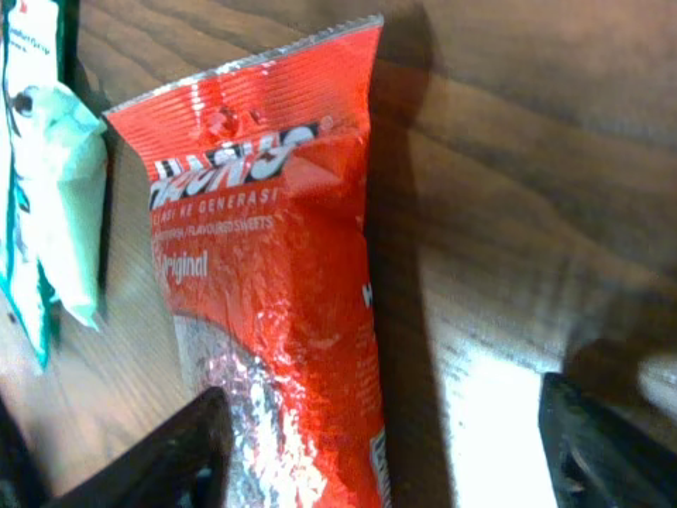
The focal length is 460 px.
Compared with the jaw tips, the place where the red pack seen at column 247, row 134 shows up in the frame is higher.
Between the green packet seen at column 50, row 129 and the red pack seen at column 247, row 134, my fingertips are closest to the red pack.
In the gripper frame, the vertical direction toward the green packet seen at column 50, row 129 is up.
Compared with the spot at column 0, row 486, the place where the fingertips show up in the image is higher.
